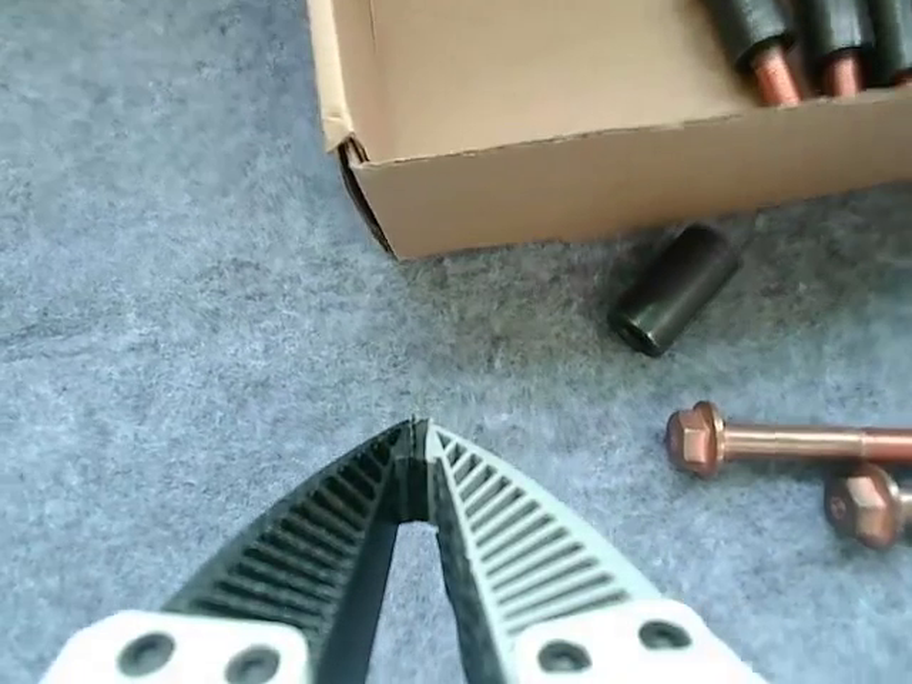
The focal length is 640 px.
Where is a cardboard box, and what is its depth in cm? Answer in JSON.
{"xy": [489, 121], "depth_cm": 19.4}
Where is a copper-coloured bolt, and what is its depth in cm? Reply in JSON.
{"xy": [869, 509], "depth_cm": 14.9}
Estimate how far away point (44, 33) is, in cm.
22.0
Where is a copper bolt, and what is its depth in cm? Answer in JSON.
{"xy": [701, 442], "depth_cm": 15.6}
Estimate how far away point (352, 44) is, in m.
0.153
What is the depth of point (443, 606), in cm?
16.6
